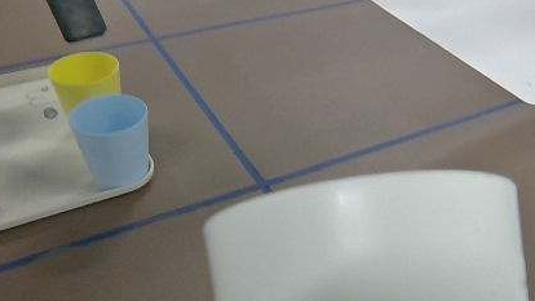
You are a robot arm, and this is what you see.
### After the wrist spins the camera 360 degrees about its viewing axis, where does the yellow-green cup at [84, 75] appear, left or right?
Left.

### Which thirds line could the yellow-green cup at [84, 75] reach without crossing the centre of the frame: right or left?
Left.

